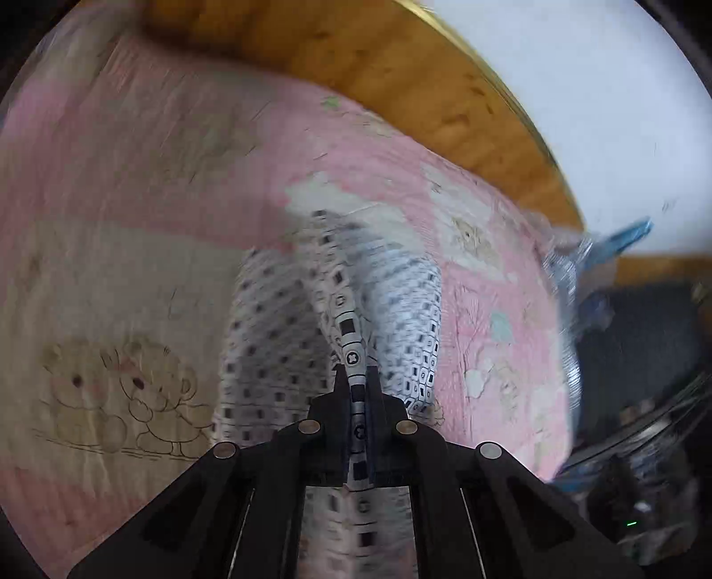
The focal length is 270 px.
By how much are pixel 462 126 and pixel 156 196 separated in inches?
19.35

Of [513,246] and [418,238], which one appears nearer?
[418,238]

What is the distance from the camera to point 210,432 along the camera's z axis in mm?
172

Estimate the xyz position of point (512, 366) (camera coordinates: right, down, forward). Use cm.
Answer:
(32.0, 13.8, 48.2)

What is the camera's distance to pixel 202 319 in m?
0.194

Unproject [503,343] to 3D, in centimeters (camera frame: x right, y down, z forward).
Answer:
(29.2, 8.7, 47.9)

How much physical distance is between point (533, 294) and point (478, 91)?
57.9cm

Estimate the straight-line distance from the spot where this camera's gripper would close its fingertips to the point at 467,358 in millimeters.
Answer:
312

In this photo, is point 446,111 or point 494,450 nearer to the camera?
point 494,450

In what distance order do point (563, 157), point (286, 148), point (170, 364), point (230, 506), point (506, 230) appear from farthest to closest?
point (506, 230) > point (563, 157) > point (286, 148) > point (170, 364) > point (230, 506)

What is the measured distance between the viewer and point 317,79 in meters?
0.327

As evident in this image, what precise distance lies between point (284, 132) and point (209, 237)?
17.2 centimetres

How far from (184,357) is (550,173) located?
2.465 feet

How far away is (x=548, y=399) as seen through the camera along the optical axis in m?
0.604

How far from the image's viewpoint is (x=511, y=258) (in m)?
0.622

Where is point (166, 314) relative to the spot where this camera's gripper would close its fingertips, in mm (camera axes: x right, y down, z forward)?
(-147, -22, 46)

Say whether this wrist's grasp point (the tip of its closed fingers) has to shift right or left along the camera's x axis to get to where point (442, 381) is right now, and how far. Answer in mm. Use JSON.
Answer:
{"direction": "right", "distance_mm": 116}

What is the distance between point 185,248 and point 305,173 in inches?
6.45

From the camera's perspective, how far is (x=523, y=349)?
0.540 m

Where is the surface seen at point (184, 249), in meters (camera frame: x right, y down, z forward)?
(-0.144, -0.041, 0.196)

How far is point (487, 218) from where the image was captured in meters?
0.574

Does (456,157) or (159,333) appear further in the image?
(456,157)

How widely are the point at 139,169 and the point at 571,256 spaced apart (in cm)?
123.8

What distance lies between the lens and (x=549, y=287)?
0.835 meters

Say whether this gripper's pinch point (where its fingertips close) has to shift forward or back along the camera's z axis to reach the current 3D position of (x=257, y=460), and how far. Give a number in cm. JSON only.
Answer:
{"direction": "back", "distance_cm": 6.5}

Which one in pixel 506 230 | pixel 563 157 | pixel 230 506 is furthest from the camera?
pixel 506 230

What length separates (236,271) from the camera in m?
0.221
